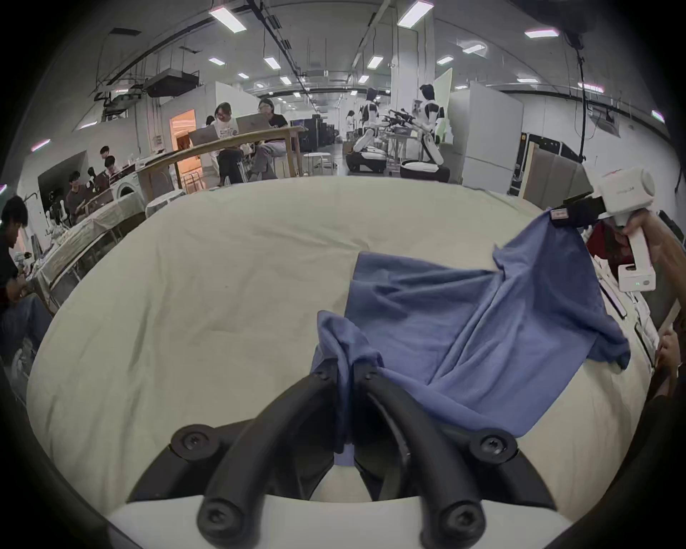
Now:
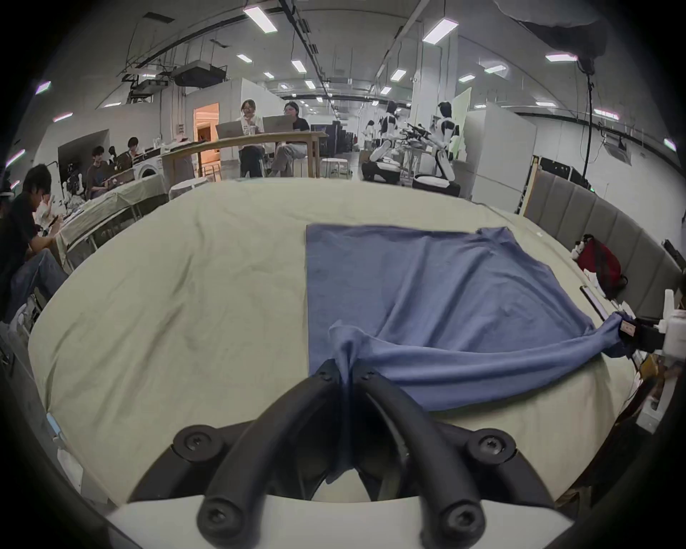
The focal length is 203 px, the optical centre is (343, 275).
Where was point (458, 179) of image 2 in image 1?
[447, 162]
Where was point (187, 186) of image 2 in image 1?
[162, 201]
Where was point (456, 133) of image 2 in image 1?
[441, 115]
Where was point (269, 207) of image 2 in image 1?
[239, 224]
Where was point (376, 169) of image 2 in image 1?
[361, 160]
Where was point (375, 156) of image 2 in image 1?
[358, 146]
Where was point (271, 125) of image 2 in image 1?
[246, 126]
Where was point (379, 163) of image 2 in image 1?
[364, 153]
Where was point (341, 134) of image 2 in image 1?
[322, 127]
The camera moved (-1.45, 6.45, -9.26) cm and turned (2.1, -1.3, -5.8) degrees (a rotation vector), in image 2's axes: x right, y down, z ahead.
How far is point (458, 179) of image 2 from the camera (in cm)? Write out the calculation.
Same point in image 1: (447, 162)
Lens distortion: too large to triangulate
Estimated depth ≈ 296.9 cm
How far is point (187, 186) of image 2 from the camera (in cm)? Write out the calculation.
Same point in image 1: (162, 201)
Lens distortion: too large to triangulate
Estimated depth ≈ 106.9 cm
